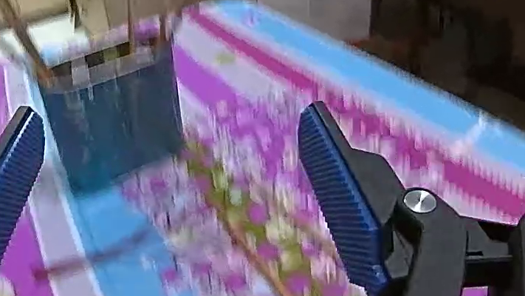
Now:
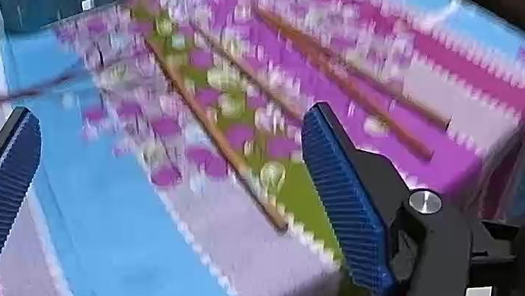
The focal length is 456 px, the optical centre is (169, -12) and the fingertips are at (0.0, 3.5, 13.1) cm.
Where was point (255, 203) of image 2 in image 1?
out of view
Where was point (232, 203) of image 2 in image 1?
out of view
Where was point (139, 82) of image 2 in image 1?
[206, 241]
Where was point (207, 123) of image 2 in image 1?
[270, 275]
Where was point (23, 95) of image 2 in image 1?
[101, 257]
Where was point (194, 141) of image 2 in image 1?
[261, 295]
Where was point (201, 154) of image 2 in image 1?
out of view
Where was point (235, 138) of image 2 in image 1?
[295, 286]
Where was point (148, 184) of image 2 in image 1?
out of view
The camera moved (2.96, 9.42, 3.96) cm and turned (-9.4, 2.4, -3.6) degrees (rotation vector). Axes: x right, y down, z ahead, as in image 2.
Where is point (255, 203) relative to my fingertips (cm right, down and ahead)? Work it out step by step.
In image 1: out of view, so can't triangulate
Estimated depth ≈ 25.5 cm
Right of the camera ≈ 5.3 cm
Down from the camera ≈ 13.3 cm
Offset = (right, down, depth) − fingertips = (5.3, 13.3, 25.5) − (0.0, 3.5, 13.1) = (5.3, 9.8, 12.4) cm
Between the fingers? no
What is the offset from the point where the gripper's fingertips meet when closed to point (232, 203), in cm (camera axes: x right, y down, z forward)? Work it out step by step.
In image 1: out of view, so can't triangulate
Estimated depth ≈ 25.7 cm
Right of the camera ≈ 3.9 cm
Down from the camera ≈ 13.3 cm
Offset = (right, down, depth) − fingertips = (3.9, 13.3, 25.7) − (0.0, 3.5, 13.1) = (3.9, 9.8, 12.6) cm
Between the fingers? no
